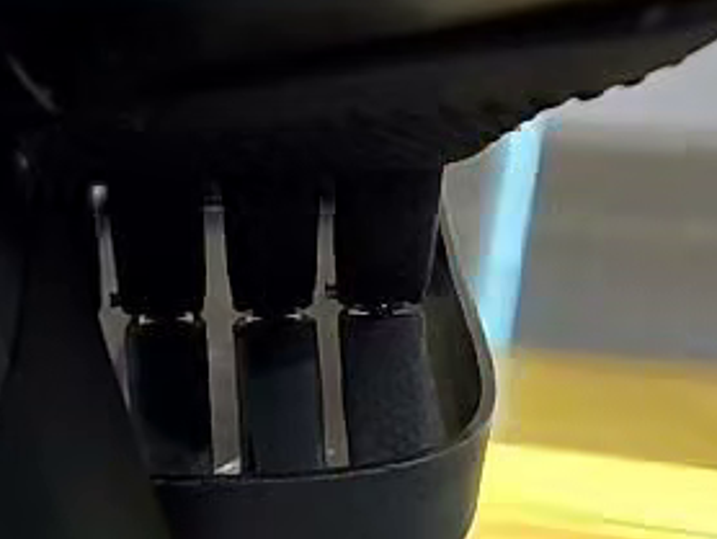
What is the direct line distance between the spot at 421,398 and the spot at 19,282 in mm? 60 mm
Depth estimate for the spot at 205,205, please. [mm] 101 mm
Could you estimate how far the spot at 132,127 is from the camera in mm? 64 mm
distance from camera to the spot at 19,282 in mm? 61 mm
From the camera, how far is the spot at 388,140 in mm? 80 mm
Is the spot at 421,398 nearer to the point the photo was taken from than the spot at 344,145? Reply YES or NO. NO
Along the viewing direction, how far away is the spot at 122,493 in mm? 71 mm
